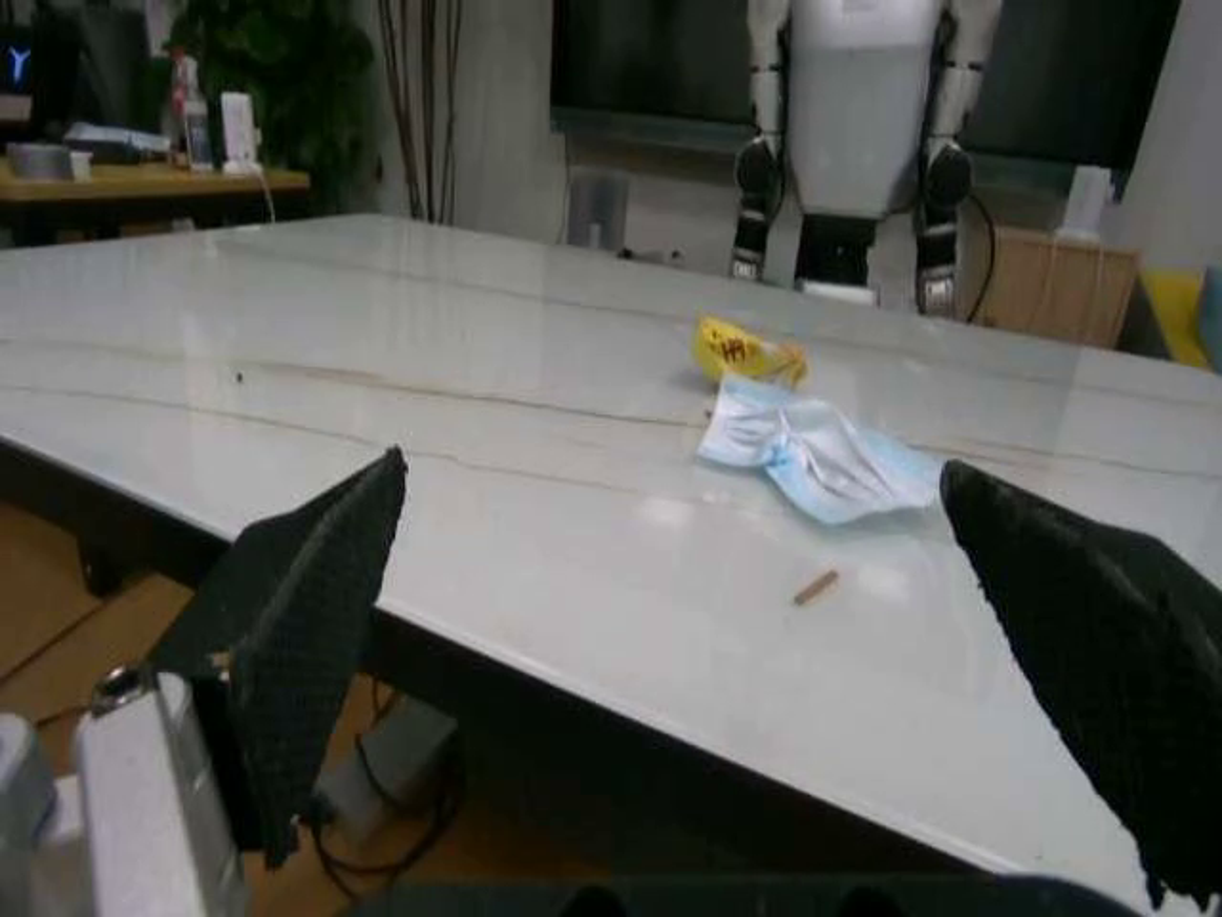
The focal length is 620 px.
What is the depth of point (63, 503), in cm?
32.0
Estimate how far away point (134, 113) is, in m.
2.56
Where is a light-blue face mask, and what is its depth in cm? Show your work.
Pixel: (842, 472)
Edges: (716, 408), (914, 508)
Size in pixels = √((914 - 716)² + (508 - 408)²) = 222 px
Physical size ≈ 13.7 cm
Distance = focal length · physical size / size in pixels = 620 · 13.7 / 222 = 38.3 cm
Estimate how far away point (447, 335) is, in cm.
55.0
